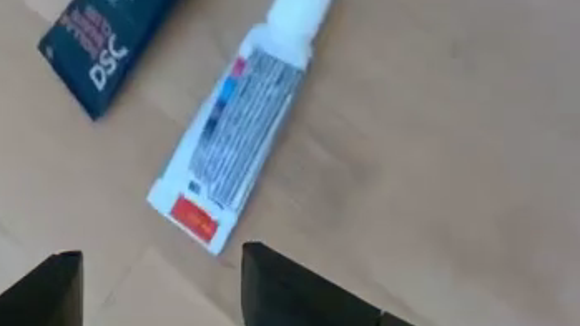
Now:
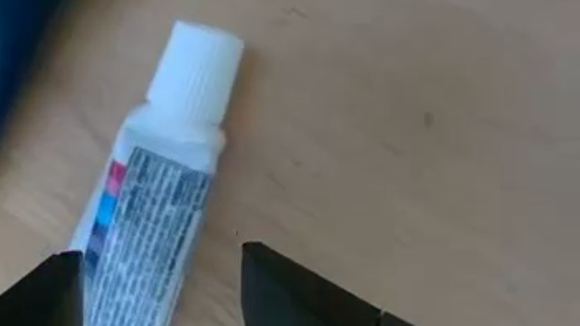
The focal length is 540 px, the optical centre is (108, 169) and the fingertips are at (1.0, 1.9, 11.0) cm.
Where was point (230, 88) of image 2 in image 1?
[323, 16]
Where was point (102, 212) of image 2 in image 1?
[224, 91]
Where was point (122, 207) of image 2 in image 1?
[239, 87]
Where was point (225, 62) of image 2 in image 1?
out of view
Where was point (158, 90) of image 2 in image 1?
[275, 14]
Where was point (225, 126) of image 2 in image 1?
[314, 43]
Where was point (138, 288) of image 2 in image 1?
[241, 146]
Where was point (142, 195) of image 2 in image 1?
[255, 80]
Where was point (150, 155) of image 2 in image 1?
[264, 54]
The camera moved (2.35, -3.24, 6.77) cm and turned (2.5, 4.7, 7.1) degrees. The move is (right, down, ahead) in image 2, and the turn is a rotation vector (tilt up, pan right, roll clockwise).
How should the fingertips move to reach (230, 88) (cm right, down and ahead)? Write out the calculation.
In image 1: (323, 16)
Lens distortion: small
With the camera's turn undone = (323, 16) rotated by (-2.5, -4.7, -7.1) degrees = (253, 23)
Disparity in y = 23 - 88 = -65 px
Pixels from centre = 23 - 169 = -146 px
Depth = (focal length × move down - pixels from centre × move ahead) / disparity = (540 × (-3.24) - (-146) × 6.77) / (-65) = (-1749.6 - (-988.42)) / (-65) = -761.18 / (-65) = 11.7 cm
Right of the camera = (x - centre x) × depth / focal length = (230 - 108) × 11.7 / 540 = 2.6 cm
Down from the camera = (y - centre y) × depth / focal length = (88 - 169) × 11.7 / 540 = -1.8 cm
From the fingertips = (right, down, depth) - fingertips = (2.6, -1.8, 11.7) - (1.0, 1.9, 11.0) = (1.6, -3.7, 0.7) cm
Is that point where the fingertips would close? no
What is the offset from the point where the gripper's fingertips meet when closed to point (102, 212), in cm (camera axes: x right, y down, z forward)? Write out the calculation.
In image 1: (224, 91)
Lens distortion: small
With the camera's turn undone = (224, 91) rotated by (-2.5, -4.7, -7.1) degrees = (169, 105)
Disparity in y = 105 - 212 = -107 px
Pixels from centre = 105 - 169 = -64 px
Depth = (focal length × move down - pixels from centre × move ahead) / disparity = (540 × (-3.24) - (-64) × 6.77) / (-107) = (-1749.6 - (-433.28)) / (-107) = -1316.32 / (-107) = 12.3 cm
Right of the camera = (x - centre x) × depth / focal length = (102 - 108) × 12.3 / 540 = -0.1 cm
Down from the camera = (y - centre y) × depth / focal length = (212 - 169) × 12.3 / 540 = 1.0 cm
From the fingertips = (right, down, depth) - fingertips = (-0.1, 1.0, 12.3) - (1.0, 1.9, 11.0) = (-1.1, -0.9, 1.3) cm
Is that point where the fingertips would close? no
